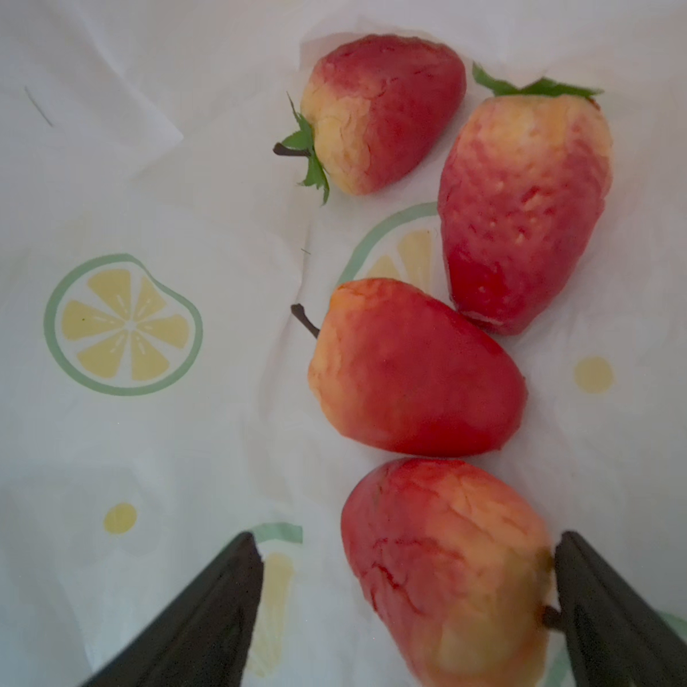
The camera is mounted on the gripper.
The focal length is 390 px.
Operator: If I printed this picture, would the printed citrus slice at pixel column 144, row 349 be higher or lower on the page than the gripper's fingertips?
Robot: higher
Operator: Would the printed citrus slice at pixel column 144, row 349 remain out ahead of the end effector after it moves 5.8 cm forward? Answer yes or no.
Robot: yes
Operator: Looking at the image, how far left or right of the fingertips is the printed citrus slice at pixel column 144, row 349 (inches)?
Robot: left: 5.3 in
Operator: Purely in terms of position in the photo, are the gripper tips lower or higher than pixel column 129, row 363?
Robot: lower
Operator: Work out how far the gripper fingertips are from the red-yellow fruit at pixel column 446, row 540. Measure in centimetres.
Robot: 1.3 cm
